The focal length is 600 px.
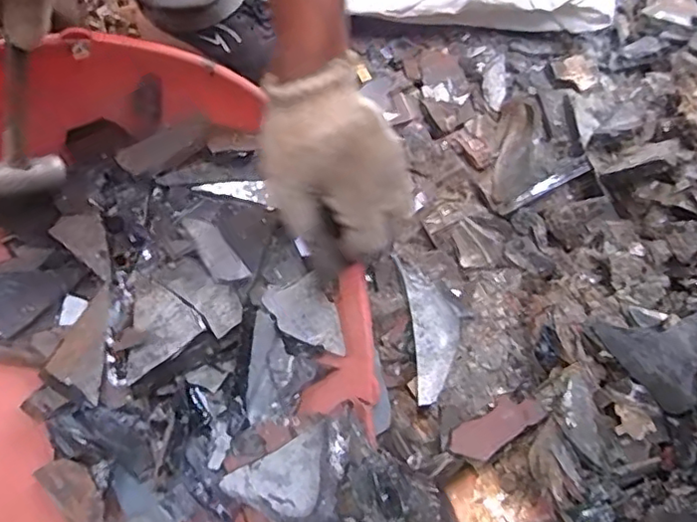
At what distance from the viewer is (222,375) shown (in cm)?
51.9

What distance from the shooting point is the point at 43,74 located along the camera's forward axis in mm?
523

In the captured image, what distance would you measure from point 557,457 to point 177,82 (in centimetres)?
45.6

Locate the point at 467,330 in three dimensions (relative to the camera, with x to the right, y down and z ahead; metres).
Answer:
(0.110, 0.064, 0.551)

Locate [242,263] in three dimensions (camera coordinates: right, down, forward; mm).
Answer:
(-91, 3, 532)

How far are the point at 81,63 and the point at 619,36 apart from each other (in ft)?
1.900

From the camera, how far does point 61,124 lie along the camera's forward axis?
555mm

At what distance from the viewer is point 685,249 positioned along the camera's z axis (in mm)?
485

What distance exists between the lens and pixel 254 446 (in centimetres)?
49.4

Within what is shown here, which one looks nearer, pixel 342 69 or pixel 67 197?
pixel 342 69

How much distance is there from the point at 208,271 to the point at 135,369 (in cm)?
9.8

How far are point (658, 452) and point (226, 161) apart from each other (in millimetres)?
434

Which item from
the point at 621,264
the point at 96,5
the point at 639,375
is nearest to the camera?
the point at 639,375

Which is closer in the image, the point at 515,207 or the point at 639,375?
the point at 639,375

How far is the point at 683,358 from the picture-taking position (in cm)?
41.5

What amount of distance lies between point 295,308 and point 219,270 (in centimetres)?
7.3

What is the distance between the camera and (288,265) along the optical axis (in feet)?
1.860

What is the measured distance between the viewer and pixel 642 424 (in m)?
0.426

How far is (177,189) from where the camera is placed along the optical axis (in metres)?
0.560

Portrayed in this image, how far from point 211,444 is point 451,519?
197 mm

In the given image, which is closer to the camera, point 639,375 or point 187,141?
point 639,375

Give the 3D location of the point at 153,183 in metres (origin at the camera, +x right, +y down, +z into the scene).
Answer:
(-0.176, -0.071, 0.561)

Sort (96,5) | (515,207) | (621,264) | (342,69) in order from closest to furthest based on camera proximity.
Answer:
1. (342,69)
2. (621,264)
3. (515,207)
4. (96,5)
